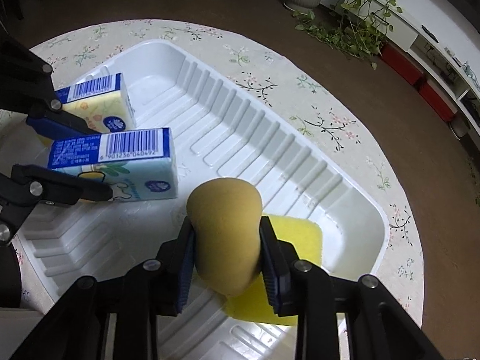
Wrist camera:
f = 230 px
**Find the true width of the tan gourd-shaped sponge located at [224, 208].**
28 mm

